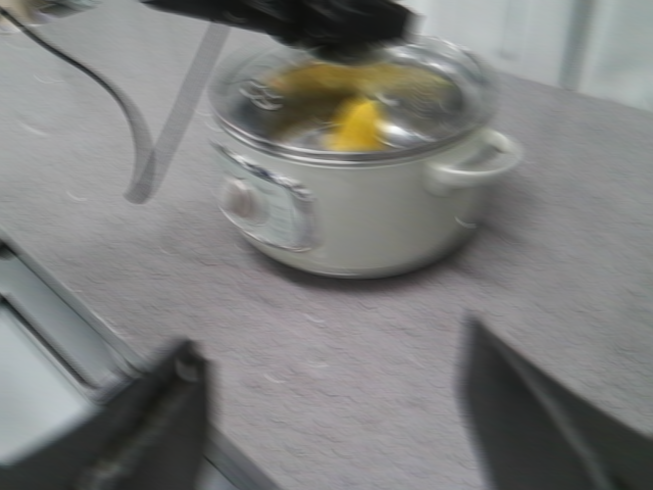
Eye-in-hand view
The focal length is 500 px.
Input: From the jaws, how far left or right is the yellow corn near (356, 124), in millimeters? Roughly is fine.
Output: right by 25
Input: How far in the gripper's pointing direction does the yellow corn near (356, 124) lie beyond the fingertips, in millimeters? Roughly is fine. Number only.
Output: 382
